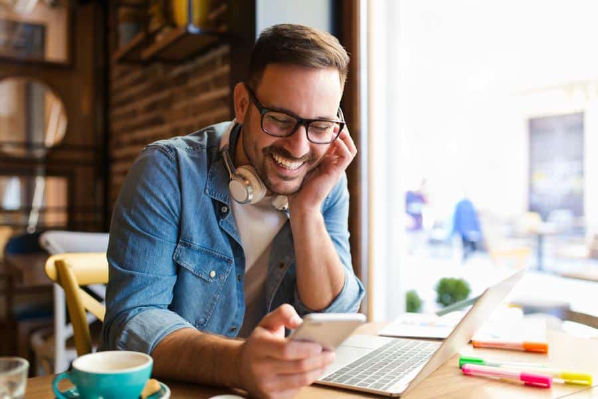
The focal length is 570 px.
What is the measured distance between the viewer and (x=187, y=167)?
127 centimetres

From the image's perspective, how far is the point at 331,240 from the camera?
4.67 feet

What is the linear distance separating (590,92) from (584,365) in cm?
337

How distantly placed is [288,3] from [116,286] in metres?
1.44

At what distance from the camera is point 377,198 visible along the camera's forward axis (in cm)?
221

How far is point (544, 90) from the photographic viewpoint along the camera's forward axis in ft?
16.2

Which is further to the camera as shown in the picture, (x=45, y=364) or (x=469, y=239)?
(x=469, y=239)

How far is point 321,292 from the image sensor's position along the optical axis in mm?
1329

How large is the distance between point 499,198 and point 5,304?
426cm

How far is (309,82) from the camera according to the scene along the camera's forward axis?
3.92ft

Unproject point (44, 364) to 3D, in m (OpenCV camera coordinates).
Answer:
(-1.16, 0.75, 2.57)

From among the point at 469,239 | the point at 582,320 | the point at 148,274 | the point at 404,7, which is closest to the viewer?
the point at 148,274

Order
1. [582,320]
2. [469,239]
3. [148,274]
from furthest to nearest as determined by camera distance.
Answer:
[469,239], [582,320], [148,274]

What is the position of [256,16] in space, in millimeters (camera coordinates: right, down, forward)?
(-159, -679, 2107)

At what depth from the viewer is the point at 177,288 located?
125 centimetres

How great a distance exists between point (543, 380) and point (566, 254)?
403 centimetres

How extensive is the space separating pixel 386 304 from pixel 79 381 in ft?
5.68

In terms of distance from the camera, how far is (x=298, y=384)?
767mm

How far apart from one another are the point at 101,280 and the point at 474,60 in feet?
10.0

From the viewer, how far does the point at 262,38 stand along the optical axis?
1286 mm

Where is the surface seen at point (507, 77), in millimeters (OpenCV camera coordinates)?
(1640, -957, 4445)

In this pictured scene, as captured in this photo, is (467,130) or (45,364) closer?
(45,364)

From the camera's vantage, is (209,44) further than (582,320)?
Yes
